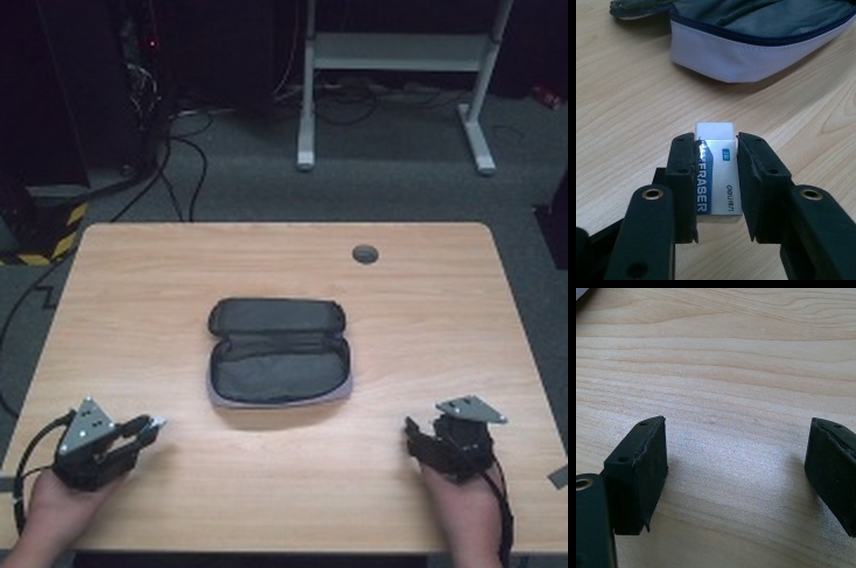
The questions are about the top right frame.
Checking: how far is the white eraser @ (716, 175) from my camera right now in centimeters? Roughly 10.2 centimetres.
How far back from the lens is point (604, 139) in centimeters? Roughly 17.0 centimetres.
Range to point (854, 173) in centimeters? Roughly 17.3 centimetres.
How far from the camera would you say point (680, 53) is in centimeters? Roughly 20.5 centimetres.
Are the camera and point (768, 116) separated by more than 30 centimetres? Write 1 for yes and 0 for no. 0
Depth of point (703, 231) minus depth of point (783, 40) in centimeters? Roughly -3.5 centimetres.
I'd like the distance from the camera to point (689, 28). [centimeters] Roughly 18.7 centimetres.
